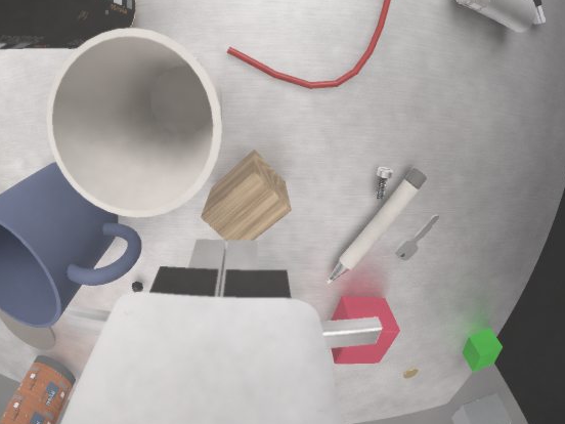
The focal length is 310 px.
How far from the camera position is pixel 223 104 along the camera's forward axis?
0.624 ft

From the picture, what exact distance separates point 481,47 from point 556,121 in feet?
0.41

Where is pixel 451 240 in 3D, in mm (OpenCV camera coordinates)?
(157, 28, 255)

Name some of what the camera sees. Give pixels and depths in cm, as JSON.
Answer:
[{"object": "cup", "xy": [135, 122], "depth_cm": 16.1}, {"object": "marker", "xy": [380, 222], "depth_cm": 22.5}, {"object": "block", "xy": [247, 200], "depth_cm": 17.0}, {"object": "bolt", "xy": [383, 180], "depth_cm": 21.5}, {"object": "key", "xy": [410, 245], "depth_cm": 24.8}, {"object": "mug", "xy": [50, 238], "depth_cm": 13.8}]

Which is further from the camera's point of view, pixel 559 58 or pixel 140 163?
pixel 559 58

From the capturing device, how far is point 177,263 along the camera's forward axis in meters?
0.24

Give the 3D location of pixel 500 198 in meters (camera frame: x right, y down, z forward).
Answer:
(0.206, -0.009, 0.241)

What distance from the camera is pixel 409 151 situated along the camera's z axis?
8.43 inches

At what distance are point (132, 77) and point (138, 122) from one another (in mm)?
31

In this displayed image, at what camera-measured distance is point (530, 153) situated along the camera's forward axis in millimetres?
223

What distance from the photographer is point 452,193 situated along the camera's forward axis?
233 millimetres

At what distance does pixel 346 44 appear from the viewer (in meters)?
0.18

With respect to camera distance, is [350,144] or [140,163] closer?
[140,163]

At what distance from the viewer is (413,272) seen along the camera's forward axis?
26.7cm

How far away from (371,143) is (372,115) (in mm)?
21

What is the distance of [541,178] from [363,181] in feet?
0.68

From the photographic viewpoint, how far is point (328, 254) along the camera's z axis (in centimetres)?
24.9
